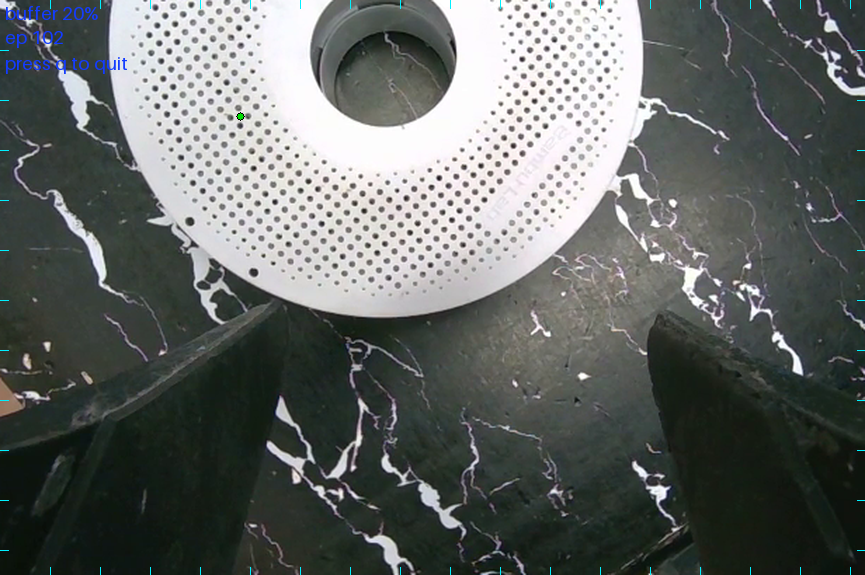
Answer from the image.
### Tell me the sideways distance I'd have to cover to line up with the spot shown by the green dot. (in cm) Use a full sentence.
Measured sideways from the fingers, the position of the spot shown by the green dot is 8.3 cm to the left.

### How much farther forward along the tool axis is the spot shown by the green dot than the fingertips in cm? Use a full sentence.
The gripper's remaining advance to be level with the spot shown by the green dot is 9.8 cm.

